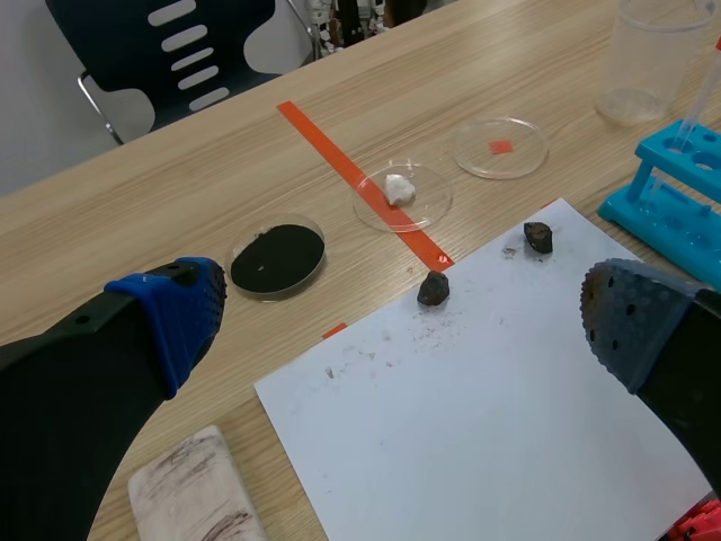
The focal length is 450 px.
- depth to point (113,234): 44.3cm
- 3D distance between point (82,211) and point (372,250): 32.6cm
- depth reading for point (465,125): 47.2cm
